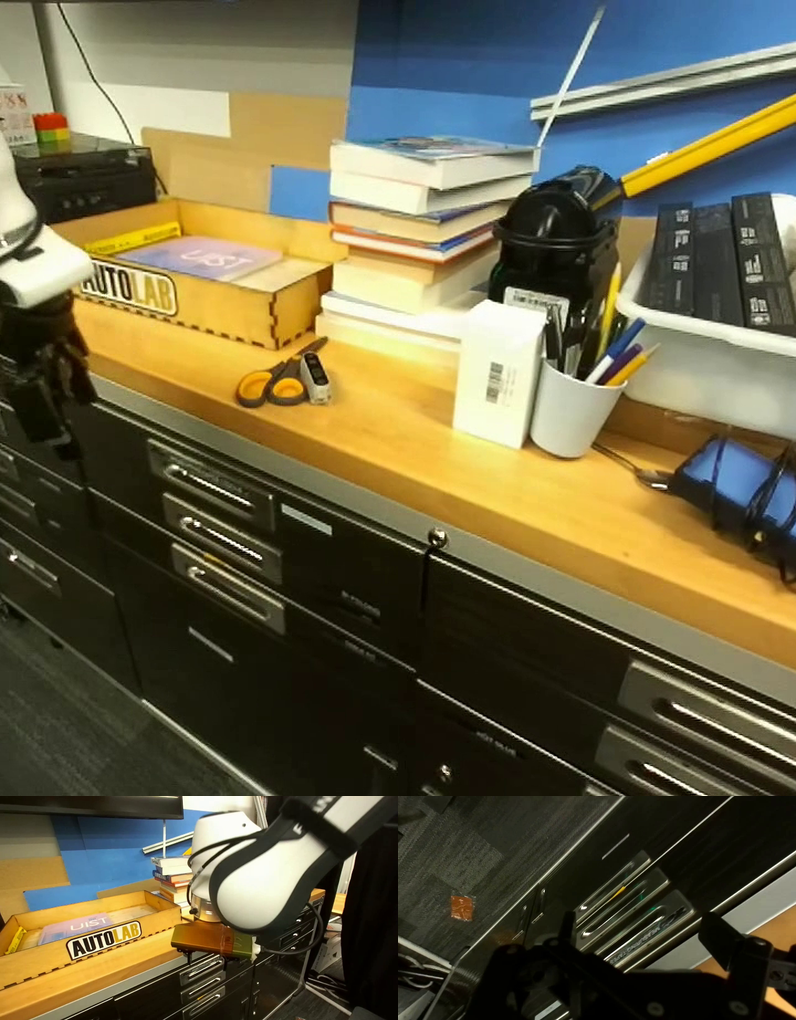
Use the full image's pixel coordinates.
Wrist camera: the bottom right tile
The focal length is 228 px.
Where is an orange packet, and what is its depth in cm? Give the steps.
Location: (461, 908)
Edge pixels: (451, 907), (473, 909)
Size in pixels = √((473 - 451)² + (909 - 907)²) = 22 px
Actual size ≈ 11.7 cm
Depth = focal length · actual size / size in pixels = 228 · 11.7 / 22 = 121.3 cm
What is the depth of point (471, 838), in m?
1.11
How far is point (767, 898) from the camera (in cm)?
22.3
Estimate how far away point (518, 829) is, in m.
1.10
